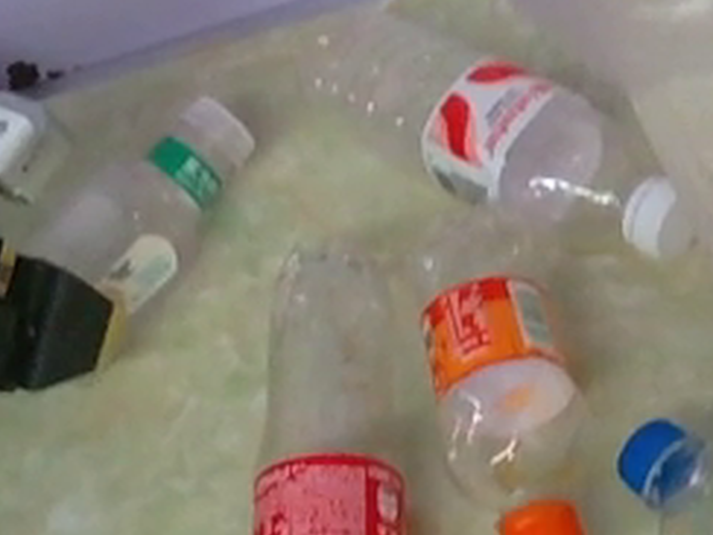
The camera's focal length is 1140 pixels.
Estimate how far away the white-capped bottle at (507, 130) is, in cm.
49.4
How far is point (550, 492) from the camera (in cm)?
45.9
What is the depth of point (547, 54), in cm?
58.7
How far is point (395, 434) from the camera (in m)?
0.510
